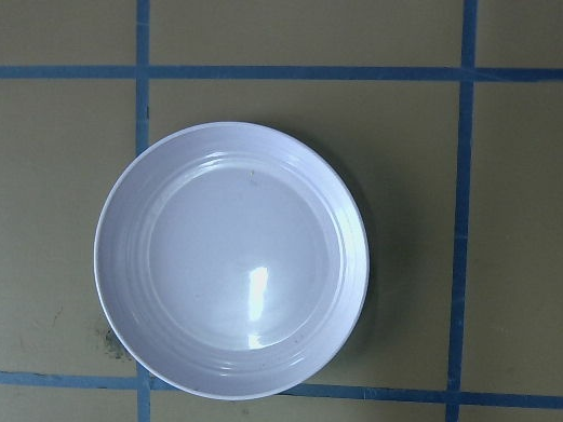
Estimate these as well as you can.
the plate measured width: 20.0 cm
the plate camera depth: 38.1 cm
